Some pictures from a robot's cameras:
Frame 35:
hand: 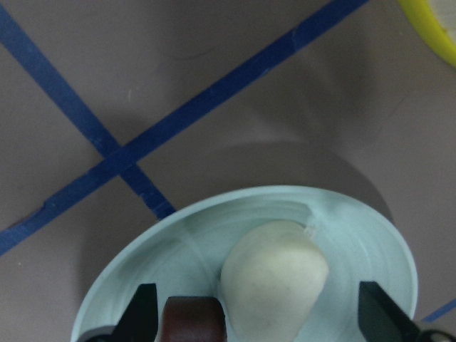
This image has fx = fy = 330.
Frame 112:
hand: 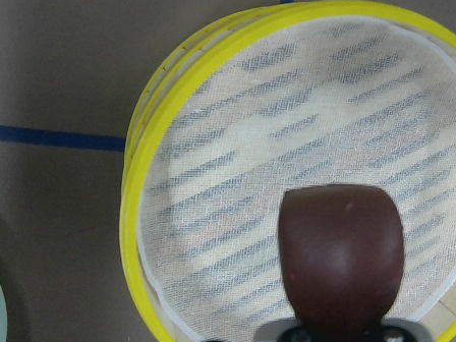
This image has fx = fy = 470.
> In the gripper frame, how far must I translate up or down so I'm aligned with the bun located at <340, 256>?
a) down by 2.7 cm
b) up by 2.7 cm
b
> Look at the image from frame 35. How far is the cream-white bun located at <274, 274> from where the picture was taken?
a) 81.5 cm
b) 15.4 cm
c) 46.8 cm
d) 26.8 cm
b
